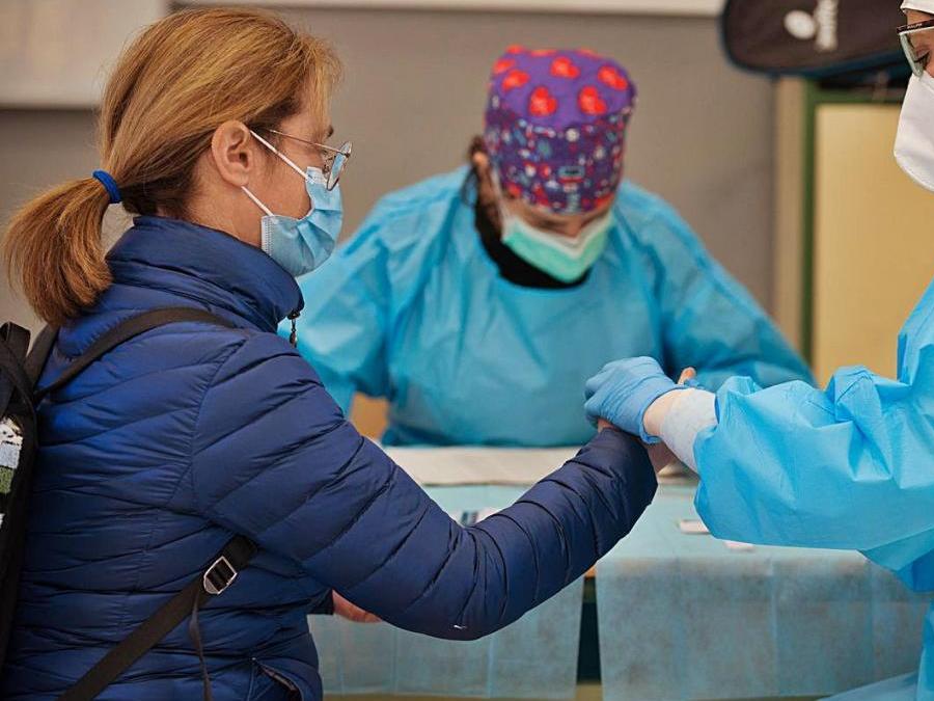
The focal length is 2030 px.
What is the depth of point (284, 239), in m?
2.020
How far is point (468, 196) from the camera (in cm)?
304.9
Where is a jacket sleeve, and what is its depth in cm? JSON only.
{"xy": [387, 515], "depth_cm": 189.2}
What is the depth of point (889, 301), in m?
3.985
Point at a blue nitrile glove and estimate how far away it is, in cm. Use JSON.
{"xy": [627, 393], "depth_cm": 213.6}
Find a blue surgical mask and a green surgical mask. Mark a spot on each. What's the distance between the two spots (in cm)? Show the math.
Blue surgical mask: pixel (304, 231), depth ≈ 203.3 cm
Green surgical mask: pixel (556, 246), depth ≈ 292.5 cm
Difference across the image ≈ 22.6 cm
Depth difference = 292.5 − 203.3 = 89.2 cm
Total distance = √(difference across the image² + depth difference²) = √(22.6² + 89.2²) = 92.0 cm
